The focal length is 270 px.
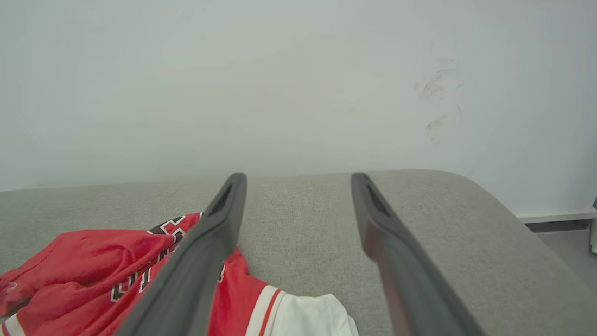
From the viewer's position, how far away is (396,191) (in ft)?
1.358

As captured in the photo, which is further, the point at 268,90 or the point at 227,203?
the point at 268,90

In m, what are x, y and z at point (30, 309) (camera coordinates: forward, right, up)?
(0.226, -0.247, -0.131)

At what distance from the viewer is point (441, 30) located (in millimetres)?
533

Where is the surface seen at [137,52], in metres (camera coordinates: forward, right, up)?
(0.557, -0.350, 0.251)

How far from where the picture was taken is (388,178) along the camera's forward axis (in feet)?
1.495

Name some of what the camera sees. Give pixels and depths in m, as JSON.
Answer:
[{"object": "garment", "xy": [85, 266], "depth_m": 0.260}]

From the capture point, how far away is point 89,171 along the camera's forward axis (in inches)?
27.34

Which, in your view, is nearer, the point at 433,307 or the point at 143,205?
the point at 433,307

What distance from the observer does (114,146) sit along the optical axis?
658 millimetres

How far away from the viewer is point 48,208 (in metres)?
0.427

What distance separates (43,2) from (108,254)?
0.601 metres

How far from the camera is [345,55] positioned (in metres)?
0.557

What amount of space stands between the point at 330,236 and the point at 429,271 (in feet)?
0.870

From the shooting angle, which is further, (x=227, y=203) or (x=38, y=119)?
(x=38, y=119)

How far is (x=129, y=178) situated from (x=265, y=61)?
0.481 metres

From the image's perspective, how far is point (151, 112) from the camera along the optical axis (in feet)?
2.023

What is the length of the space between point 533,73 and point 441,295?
2.420ft
